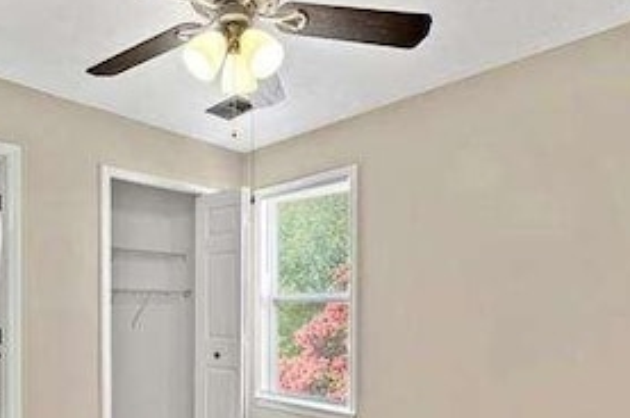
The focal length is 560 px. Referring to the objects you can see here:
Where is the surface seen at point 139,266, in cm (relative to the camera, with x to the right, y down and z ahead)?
(-153, 53, 467)

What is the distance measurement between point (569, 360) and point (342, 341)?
1.47 meters

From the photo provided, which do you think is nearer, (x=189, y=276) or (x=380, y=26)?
(x=380, y=26)

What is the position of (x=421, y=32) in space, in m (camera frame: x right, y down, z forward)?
(0.31, -0.51, 1.87)

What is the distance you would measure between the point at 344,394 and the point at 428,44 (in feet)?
7.06

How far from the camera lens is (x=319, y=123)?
383 cm

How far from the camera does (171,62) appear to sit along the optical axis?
9.54 feet

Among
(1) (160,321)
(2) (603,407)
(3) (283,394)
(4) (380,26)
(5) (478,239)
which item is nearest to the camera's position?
(4) (380,26)

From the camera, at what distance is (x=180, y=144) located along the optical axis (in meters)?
3.93

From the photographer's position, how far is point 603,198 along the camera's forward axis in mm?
2656

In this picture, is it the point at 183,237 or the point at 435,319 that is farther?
the point at 183,237

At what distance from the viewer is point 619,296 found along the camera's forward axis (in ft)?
8.32

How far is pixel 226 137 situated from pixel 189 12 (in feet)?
5.39

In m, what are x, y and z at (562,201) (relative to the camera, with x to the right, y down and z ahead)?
(1.14, 0.00, 2.77)

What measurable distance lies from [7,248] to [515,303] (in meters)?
2.66

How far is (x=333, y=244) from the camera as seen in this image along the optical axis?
3845 millimetres

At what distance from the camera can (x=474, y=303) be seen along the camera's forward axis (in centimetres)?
298

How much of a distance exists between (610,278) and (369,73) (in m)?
1.53

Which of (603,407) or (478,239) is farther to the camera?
(478,239)

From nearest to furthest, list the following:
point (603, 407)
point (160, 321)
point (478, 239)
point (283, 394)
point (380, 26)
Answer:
point (380, 26) < point (603, 407) < point (478, 239) < point (283, 394) < point (160, 321)

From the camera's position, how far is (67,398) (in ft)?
9.63

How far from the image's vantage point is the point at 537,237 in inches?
111

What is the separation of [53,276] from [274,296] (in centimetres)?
161
